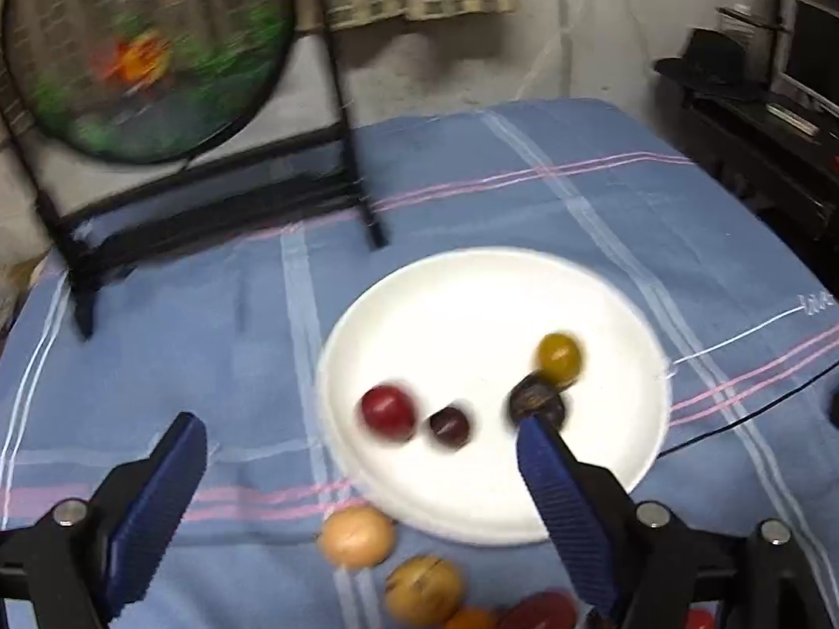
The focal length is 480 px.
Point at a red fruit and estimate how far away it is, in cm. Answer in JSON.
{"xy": [387, 408], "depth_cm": 29.8}
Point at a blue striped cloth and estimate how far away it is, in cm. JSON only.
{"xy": [220, 335], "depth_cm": 42.1}
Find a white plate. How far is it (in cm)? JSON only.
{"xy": [451, 328], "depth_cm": 38.5}
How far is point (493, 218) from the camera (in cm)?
48.0
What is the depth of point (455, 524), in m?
0.249
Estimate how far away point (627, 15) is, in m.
0.989
